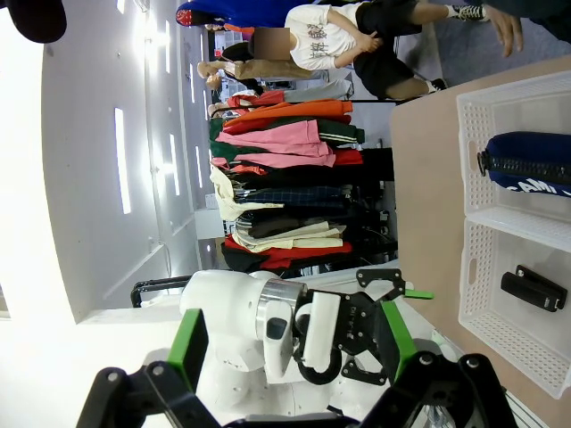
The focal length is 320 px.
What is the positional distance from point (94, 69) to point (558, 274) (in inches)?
129.09

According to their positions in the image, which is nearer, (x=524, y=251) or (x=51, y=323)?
(x=524, y=251)

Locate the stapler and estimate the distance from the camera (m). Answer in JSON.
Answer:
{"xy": [534, 287], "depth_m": 0.380}

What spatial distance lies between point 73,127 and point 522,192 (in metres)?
2.67

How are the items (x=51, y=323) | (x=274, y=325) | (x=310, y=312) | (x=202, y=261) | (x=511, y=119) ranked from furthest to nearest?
1. (x=202, y=261)
2. (x=51, y=323)
3. (x=511, y=119)
4. (x=274, y=325)
5. (x=310, y=312)

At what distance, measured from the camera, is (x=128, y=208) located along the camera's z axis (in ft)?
10.01

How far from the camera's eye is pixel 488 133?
483mm

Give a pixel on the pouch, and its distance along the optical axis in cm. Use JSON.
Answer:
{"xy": [531, 160], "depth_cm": 32.6}

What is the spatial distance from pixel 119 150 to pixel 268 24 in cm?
190.6

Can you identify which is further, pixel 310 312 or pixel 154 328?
pixel 154 328

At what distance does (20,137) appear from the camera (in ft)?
5.12

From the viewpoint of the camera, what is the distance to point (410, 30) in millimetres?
1469

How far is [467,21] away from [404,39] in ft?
2.62

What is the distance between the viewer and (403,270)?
3.107 feet

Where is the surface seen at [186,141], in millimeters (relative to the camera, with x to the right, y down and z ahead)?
(-1843, -1400, 5618)

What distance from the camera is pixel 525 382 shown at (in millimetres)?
421

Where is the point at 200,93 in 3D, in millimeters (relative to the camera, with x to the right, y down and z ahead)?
(-1780, -2567, 6170)

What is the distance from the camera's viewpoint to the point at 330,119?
1.84 metres

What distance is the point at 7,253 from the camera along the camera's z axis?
5.310 feet
